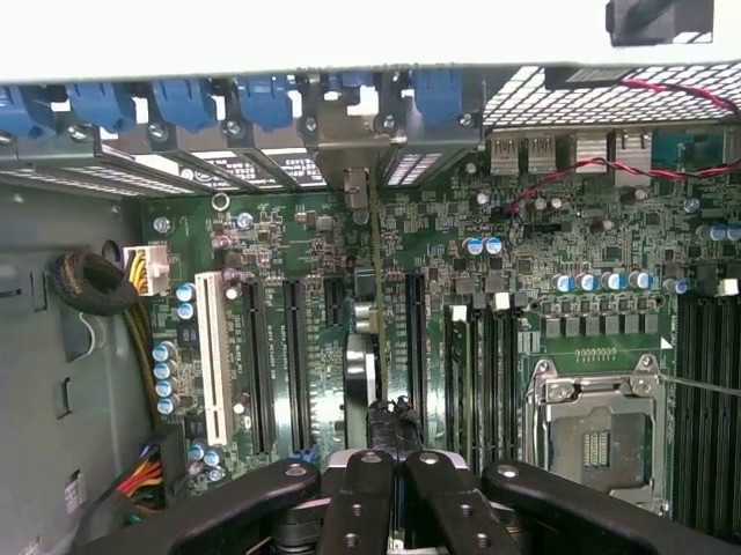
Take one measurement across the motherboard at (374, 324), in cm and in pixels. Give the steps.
Physical span ≈ 27.6 cm
Endpoints: (152, 315), (680, 337)
Span in the image = sqrt((680 - 152)^2 + (337 - 315)^2) = 528 px
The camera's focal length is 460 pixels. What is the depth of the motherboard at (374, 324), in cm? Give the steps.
Distance = focal length * physical span / span in the image = 460 * 27.6 / 528 = 24.0 cm
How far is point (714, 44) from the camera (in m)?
0.08
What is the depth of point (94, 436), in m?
0.19
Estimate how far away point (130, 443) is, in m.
0.22
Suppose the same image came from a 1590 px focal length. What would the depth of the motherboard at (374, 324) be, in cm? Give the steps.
Distance = focal length * physical span / span in the image = 1590 * 27.6 / 528 = 83.1 cm
